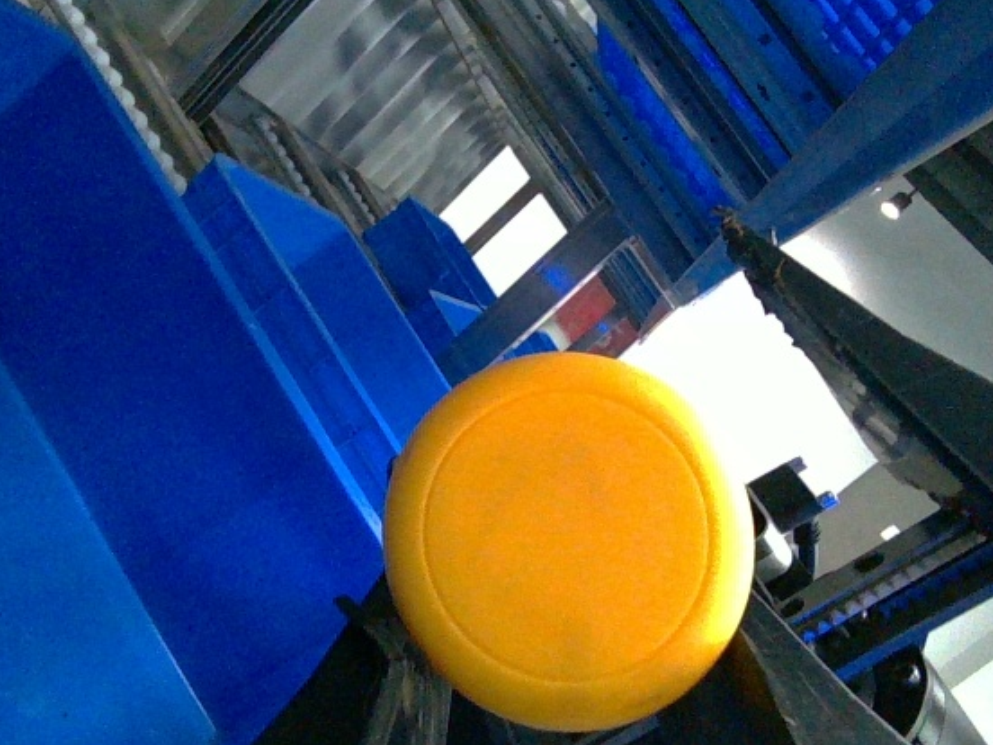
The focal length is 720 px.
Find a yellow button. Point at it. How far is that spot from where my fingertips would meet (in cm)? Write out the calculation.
Where the fingertips would meet: pixel (539, 535), depth ≈ 10.2 cm
Yellow button: pixel (571, 526), depth ≈ 7.1 cm
Ahead = object depth − fingertip depth = 7.1 − 10.2 = -3.1 cm
Right of the fingertips ≈ 0.0 cm
Down from the fingertips ≈ -0.7 cm
Straight-line distance = √(ahead² + right² + down²) = √((-3.1)² + 0.0² + (-0.7)²) = 3.2 cm
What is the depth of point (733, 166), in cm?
54.5
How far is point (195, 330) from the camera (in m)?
0.472
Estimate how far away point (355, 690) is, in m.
0.068
